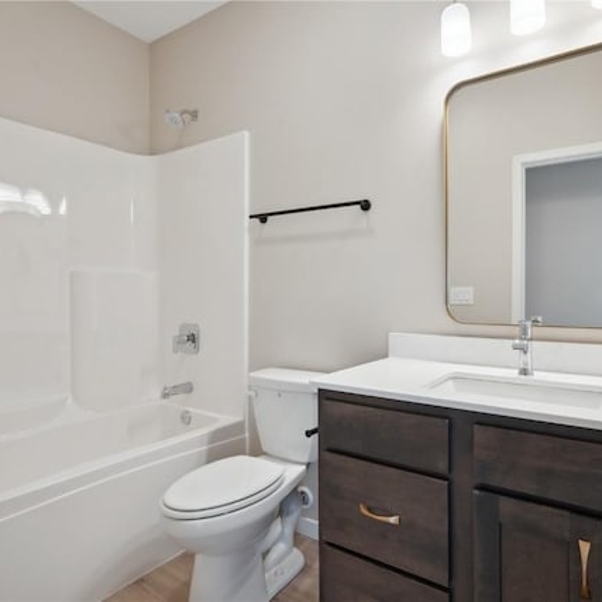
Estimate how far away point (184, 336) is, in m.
2.514
